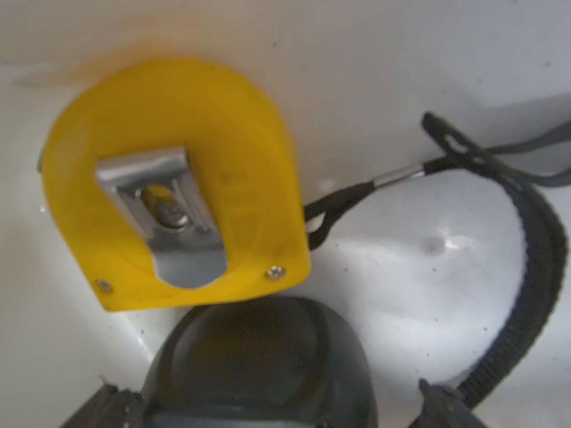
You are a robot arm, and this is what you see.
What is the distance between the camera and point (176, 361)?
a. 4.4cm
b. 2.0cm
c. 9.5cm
c. 9.5cm
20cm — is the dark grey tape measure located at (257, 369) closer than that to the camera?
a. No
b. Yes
b. Yes
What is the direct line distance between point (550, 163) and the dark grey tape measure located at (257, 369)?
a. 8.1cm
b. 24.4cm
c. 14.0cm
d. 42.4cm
a. 8.1cm
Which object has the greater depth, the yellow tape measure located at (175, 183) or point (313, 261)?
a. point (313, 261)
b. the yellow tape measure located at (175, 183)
a. point (313, 261)
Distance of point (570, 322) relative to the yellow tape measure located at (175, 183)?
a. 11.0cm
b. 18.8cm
a. 11.0cm
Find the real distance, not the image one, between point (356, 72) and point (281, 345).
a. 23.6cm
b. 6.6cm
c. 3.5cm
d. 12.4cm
b. 6.6cm
